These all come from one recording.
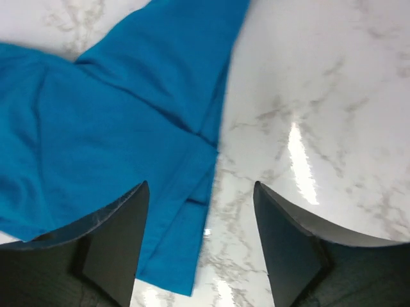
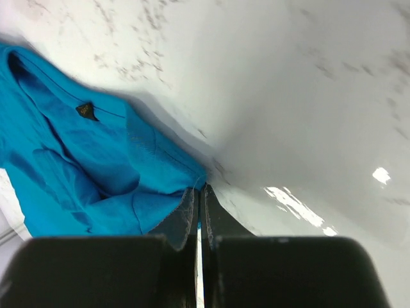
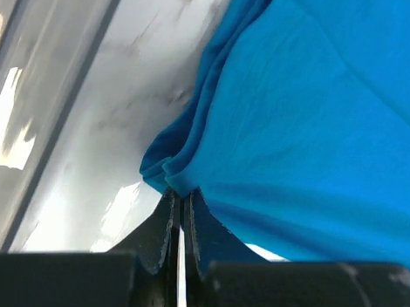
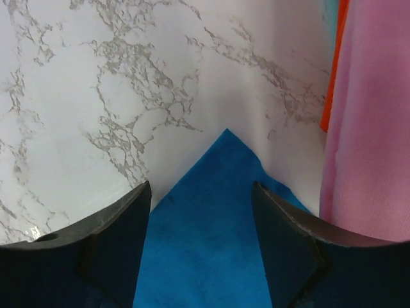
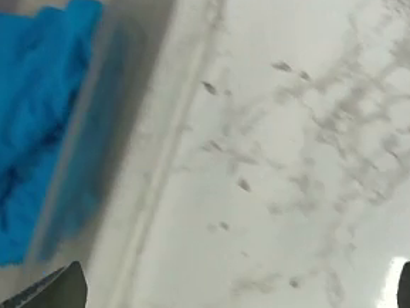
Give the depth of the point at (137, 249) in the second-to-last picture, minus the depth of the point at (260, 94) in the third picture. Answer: -5.2 centimeters
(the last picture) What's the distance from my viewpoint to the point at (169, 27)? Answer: approx. 48.8 centimeters
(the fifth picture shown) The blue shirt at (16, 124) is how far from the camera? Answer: approx. 47.8 centimeters
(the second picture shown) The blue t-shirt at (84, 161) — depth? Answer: approx. 21.3 centimeters
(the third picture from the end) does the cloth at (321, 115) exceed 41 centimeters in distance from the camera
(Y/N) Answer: N
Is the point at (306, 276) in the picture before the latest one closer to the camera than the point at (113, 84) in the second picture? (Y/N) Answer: Y
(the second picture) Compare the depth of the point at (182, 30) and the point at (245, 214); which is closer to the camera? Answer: the point at (182, 30)
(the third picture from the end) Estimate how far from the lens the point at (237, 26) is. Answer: approx. 15.9 centimeters
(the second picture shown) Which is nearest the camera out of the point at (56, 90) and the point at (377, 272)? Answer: the point at (377, 272)
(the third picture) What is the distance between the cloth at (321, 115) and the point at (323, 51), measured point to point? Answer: approx. 3.3 centimeters
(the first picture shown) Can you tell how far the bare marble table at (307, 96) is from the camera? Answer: approx. 19.7 centimeters
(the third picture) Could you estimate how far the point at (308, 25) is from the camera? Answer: approx. 17.1 centimeters
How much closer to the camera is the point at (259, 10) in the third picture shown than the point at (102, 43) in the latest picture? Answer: 25.5 centimeters
